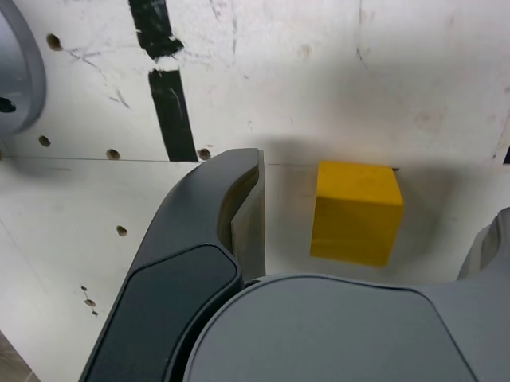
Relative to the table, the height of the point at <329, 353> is 0.130 m.
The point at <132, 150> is 0.000 m above the table.
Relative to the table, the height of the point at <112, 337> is 0.132 m.
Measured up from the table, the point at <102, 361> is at 0.136 m.
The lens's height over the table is 0.162 m.
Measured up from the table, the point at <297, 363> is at 0.132 m.
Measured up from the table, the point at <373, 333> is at 0.126 m.
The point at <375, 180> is 0.019 m above the table.
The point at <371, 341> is 0.127 m above the table.
